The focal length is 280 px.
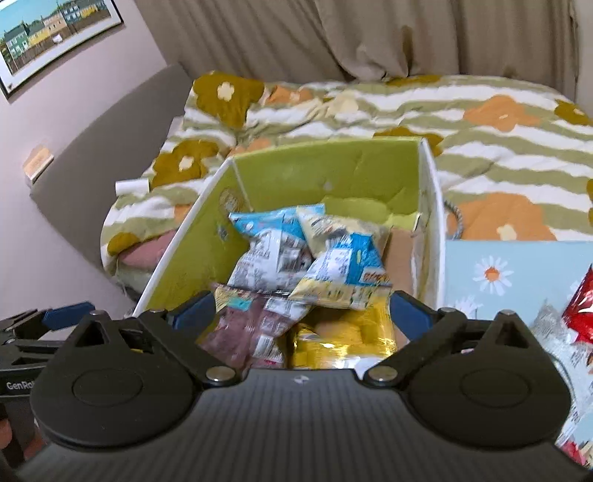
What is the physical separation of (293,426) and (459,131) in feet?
2.889

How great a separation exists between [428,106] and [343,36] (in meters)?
0.507

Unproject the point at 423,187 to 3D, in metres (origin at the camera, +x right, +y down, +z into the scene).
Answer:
(0.130, -0.046, 0.268)

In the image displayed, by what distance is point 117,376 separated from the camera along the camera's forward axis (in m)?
0.047

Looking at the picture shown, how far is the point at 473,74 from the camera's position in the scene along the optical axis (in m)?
0.984

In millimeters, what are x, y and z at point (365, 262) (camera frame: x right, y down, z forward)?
(62, 29, 252)

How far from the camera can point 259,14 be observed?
1.030 metres

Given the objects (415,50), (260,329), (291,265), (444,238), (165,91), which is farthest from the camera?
(165,91)

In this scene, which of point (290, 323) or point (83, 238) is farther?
point (83, 238)

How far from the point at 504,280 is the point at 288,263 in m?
0.255

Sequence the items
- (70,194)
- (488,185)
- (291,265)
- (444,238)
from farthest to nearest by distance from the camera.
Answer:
(70,194), (488,185), (291,265), (444,238)

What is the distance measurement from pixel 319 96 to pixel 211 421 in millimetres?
1237

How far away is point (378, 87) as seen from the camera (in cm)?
97.0

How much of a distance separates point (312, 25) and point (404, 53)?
44.0cm

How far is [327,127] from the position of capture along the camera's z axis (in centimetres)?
91.0

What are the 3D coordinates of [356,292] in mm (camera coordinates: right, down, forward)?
(54, 58, 255)

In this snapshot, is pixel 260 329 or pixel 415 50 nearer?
pixel 260 329

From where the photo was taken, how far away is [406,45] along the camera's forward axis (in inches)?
36.95

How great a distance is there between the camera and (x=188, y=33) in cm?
114.1

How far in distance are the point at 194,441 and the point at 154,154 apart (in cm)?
136.3

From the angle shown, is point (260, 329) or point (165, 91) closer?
point (260, 329)

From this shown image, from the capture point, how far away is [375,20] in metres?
0.900

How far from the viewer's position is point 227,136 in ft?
3.484
